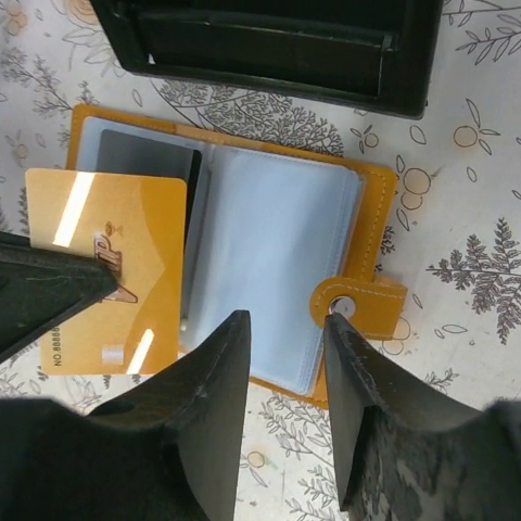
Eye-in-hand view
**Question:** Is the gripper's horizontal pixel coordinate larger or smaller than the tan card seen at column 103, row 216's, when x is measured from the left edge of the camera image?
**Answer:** larger

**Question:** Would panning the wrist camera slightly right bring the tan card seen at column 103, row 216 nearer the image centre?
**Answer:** no

